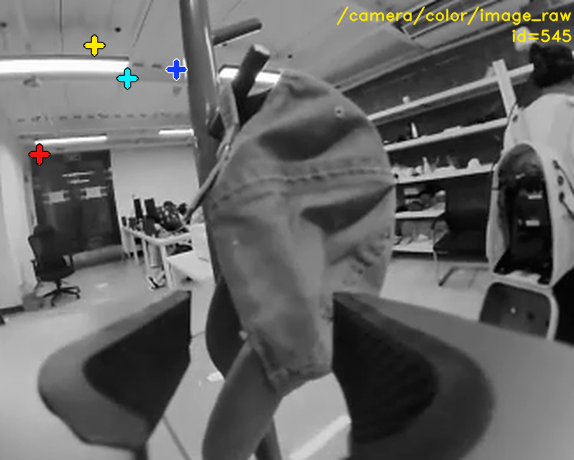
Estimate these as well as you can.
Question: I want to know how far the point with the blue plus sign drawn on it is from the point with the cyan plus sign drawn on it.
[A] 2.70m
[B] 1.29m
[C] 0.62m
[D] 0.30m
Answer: C

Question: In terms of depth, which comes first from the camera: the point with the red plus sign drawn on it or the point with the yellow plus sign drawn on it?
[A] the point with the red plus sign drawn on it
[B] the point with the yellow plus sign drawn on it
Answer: B

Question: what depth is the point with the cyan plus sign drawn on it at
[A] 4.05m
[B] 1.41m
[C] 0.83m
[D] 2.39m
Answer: D

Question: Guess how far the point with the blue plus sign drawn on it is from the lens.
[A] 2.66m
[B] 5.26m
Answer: A

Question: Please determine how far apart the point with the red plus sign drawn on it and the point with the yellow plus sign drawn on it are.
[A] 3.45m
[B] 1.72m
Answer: A

